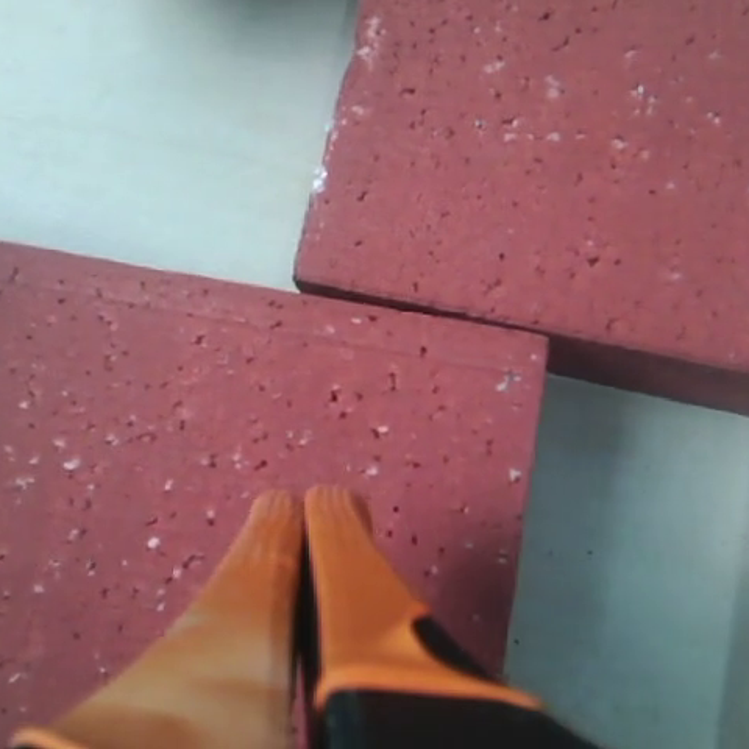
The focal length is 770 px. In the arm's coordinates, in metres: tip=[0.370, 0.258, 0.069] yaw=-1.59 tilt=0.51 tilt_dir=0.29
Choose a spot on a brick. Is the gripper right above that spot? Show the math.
Brick: pixel (52, 429)
Spot straight below the gripper: (333, 524)
Offset right in the picture ≈ -0.060 m
Offset up in the picture ≈ 0.018 m
Picture right, in the arm's axes = (cos(yaw), sin(yaw)) = (cos(-1.59), sin(-1.59)) = (-0.019, -1.000)
Picture up, in the arm's axes = (-sin(yaw), cos(yaw)) = (1.000, -0.019)
Move = offset right * picture right + offset up * picture up = -0.060 * (-0.019, -1.000) + 0.018 * (1.000, -0.019) = (0.019, 0.060) m
New position = tip + move = (0.370, 0.258) + (0.019, 0.060) = (0.389, 0.318) m
Length of the move = sqrt(0.019^2 + 0.060^2) = 0.063 m
Lined up (within 0.02 m)? 0.063 >= 0.02, so no
